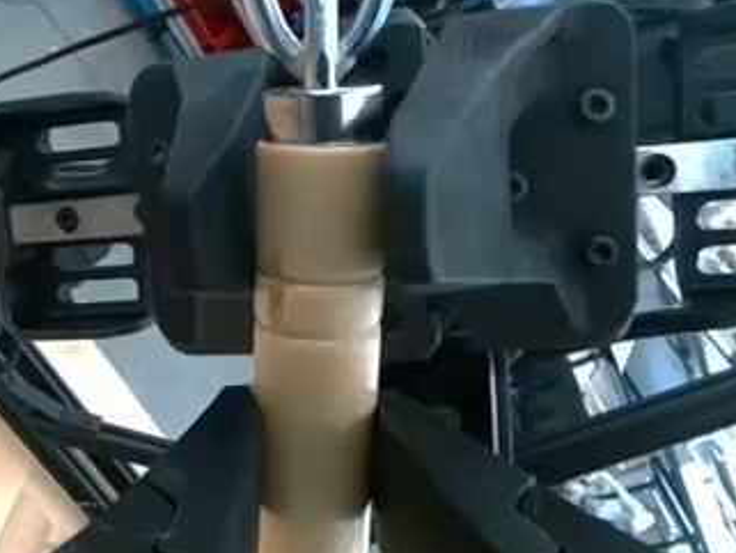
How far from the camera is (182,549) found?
60 mm

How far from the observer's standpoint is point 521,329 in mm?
143

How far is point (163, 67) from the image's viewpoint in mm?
142

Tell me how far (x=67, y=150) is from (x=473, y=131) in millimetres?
113

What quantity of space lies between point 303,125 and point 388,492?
0.045 meters

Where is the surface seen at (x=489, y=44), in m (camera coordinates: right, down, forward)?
(0.017, -0.034, 0.114)

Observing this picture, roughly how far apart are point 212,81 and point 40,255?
82mm

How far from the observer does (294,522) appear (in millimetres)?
101

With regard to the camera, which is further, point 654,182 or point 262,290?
point 654,182

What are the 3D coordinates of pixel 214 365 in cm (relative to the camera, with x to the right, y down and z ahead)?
(-70.0, 40.4, 329.2)

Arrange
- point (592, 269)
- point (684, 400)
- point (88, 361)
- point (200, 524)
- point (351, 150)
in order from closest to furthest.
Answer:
point (200, 524), point (351, 150), point (592, 269), point (684, 400), point (88, 361)

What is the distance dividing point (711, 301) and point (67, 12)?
146.39 inches

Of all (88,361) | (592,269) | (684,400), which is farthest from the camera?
(88,361)

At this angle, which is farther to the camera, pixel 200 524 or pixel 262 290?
pixel 262 290

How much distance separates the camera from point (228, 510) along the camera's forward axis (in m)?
0.068

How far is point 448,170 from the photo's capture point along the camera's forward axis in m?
0.084

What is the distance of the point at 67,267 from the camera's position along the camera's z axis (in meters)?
0.175

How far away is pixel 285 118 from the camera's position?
91 mm

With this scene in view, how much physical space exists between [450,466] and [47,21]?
3487 mm

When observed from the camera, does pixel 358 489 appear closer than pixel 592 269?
Yes

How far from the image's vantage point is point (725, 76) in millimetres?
156

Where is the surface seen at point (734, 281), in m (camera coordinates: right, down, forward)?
(0.069, 0.001, 0.155)

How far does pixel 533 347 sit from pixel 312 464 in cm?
6.0
